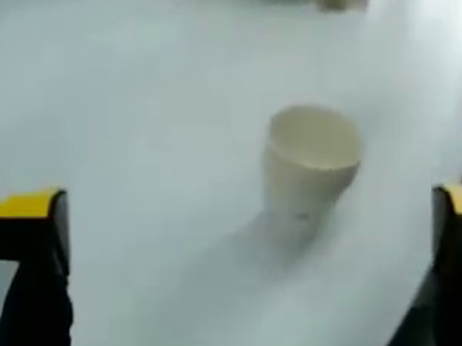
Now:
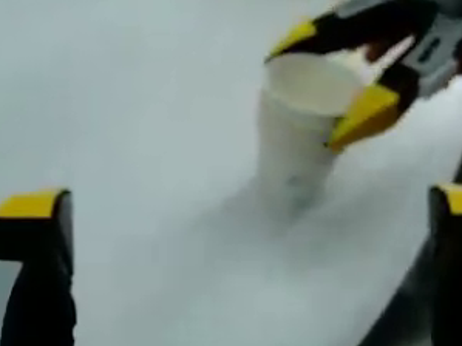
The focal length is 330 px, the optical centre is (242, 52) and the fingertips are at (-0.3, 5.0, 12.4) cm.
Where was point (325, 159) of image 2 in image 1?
[329, 196]
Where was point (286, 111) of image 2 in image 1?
[292, 162]
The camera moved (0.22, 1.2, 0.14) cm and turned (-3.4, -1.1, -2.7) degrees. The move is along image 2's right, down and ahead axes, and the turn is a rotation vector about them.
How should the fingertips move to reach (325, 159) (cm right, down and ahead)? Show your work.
Match in image 1: (329, 196)
Lens distortion: too large to triangulate
Estimated depth: about 21.8 cm
Right of the camera: about 5.8 cm
Down from the camera: about 7.5 cm
Offset = (right, down, depth) - fingertips = (5.8, 7.5, 21.8) - (-0.3, 5.0, 12.4) = (6.1, 2.5, 9.4) cm
Between the fingers? no
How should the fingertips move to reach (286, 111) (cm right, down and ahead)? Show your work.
Match in image 1: (292, 162)
Lens distortion: too large to triangulate
Estimated depth: about 20.4 cm
Right of the camera = (x - centre x) * depth / focal length = (286 - 242) * 20.4 / 330 = 2.7 cm
Down from the camera = (y - centre y) * depth / focal length = (111 - 52) * 20.4 / 330 = 3.6 cm
Offset = (right, down, depth) - fingertips = (2.7, 3.6, 20.4) - (-0.3, 5.0, 12.4) = (3.0, -1.4, 8.0) cm
Between the fingers? no
